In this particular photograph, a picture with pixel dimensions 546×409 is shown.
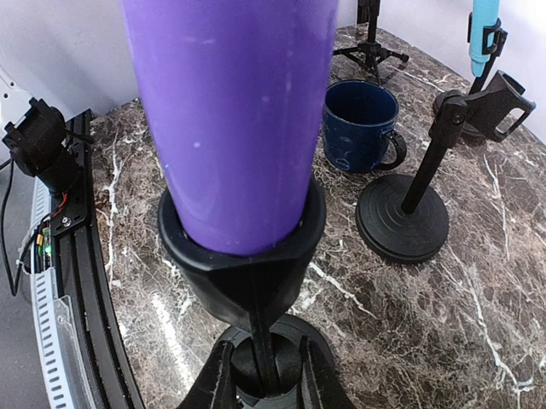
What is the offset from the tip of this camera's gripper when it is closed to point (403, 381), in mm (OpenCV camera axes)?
(128, 111, 121)

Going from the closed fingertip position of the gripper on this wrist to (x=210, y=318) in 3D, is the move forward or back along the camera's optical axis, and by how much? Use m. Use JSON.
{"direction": "forward", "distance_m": 0.178}

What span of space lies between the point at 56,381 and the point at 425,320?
1.330ft

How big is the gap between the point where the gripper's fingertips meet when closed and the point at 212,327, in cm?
19.3

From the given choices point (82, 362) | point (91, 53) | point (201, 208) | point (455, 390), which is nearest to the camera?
point (201, 208)

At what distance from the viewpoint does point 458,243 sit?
282 mm

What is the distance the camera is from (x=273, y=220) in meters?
0.06

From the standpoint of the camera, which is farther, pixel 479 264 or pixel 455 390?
pixel 479 264

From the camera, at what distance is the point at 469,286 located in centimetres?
25.3

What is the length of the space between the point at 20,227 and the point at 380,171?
0.56 meters

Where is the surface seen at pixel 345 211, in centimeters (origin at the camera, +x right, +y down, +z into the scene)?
(9.1, 0.8, 32.3)

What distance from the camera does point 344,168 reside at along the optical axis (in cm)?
35.0

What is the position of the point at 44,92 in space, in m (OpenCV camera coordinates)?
(-0.449, -0.230, 0.448)

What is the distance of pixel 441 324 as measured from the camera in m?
0.24

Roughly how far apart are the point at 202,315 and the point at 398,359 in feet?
0.64

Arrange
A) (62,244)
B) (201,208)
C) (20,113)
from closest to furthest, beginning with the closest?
(201,208) < (20,113) < (62,244)

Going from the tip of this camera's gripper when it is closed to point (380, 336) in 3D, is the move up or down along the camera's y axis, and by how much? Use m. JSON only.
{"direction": "down", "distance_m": 0.072}

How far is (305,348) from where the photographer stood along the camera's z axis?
0.08 meters

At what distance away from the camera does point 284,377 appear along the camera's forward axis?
0.246ft

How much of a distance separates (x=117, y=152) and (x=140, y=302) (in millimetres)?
262

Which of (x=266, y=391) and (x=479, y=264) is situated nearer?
(x=266, y=391)

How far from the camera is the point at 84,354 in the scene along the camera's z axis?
0.824ft

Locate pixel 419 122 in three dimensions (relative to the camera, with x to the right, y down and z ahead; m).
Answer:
(0.237, -0.127, 0.394)

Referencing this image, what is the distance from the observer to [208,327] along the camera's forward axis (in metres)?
0.27

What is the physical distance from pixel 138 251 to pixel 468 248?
0.39 m

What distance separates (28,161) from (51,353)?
0.796ft
